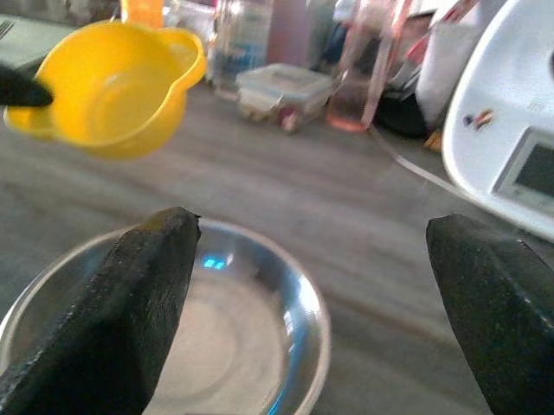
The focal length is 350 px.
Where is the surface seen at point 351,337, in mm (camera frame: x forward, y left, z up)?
(220, -48, -86)

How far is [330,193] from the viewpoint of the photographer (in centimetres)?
36.6

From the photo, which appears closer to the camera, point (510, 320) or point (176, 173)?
point (510, 320)

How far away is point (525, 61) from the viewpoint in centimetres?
38.3

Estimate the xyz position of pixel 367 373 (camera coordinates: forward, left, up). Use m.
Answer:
(0.202, -0.054, -0.099)

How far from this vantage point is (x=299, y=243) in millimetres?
288

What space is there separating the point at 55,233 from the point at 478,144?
0.405 m

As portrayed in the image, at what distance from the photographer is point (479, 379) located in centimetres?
7.5

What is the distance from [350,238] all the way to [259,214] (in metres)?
0.083

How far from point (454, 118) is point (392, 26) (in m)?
0.165

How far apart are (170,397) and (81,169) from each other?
238mm

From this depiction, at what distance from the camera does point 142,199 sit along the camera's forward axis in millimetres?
302

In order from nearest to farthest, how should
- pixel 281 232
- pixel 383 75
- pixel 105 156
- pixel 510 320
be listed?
pixel 510 320 → pixel 105 156 → pixel 281 232 → pixel 383 75

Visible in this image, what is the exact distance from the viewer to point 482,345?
73mm

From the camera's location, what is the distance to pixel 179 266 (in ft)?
0.278

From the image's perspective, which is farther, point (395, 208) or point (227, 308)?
point (395, 208)

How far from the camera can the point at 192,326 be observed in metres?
0.203

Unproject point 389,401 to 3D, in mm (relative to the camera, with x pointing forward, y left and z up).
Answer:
(190, -63, -109)

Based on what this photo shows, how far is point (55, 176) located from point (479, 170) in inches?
16.29

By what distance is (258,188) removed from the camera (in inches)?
13.70

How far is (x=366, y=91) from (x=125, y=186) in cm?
36.5

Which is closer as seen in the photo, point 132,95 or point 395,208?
point 132,95

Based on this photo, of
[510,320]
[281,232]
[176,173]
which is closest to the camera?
[510,320]
